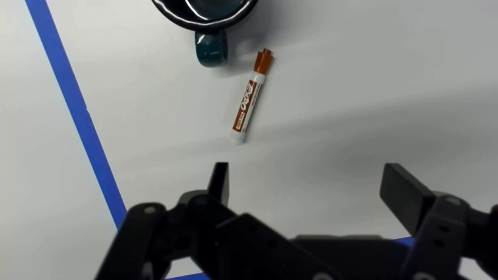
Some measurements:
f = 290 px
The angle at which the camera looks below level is 73 deg.
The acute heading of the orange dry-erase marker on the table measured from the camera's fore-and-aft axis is 15 deg.
